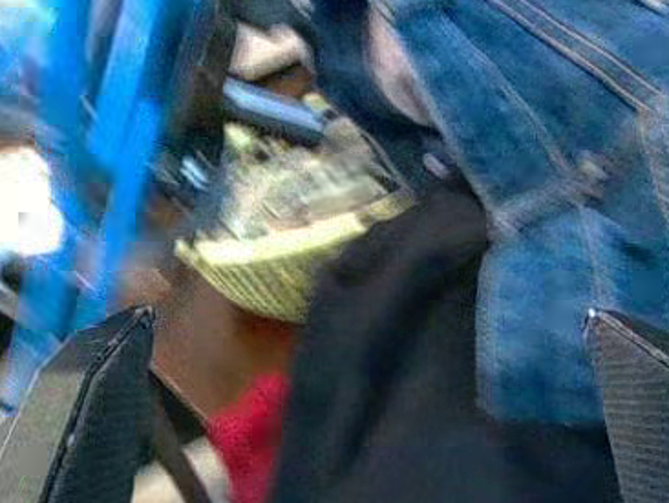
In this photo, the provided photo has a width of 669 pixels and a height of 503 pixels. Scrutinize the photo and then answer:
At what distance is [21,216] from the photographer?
0.281 metres

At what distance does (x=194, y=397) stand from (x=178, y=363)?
52 millimetres

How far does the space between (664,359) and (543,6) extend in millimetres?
308

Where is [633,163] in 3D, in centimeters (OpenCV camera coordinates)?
(11.5, -3.4, 28.8)

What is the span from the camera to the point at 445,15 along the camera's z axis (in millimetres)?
387

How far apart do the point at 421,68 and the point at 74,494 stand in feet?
1.075

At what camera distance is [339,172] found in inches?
26.58

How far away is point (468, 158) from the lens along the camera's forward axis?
1.139 feet

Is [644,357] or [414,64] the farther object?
[414,64]

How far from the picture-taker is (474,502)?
28.0cm

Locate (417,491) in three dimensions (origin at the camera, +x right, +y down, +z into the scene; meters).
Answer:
(0.032, 0.094, 0.292)

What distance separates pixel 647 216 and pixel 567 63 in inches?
3.99

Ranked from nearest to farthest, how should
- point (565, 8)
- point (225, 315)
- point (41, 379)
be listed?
point (41, 379) → point (565, 8) → point (225, 315)

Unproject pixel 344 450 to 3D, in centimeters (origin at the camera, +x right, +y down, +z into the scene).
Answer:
(0.4, 8.6, 32.2)

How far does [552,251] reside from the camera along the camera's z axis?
283mm

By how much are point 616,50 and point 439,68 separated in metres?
0.086

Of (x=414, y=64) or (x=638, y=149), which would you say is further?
(x=414, y=64)

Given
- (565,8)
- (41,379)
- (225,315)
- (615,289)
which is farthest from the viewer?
(225,315)

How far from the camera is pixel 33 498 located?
7.0cm

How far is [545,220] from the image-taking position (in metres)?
0.304

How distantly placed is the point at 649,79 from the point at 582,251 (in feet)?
0.276

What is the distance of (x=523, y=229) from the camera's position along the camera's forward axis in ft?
1.007

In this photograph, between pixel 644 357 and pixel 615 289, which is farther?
pixel 615 289
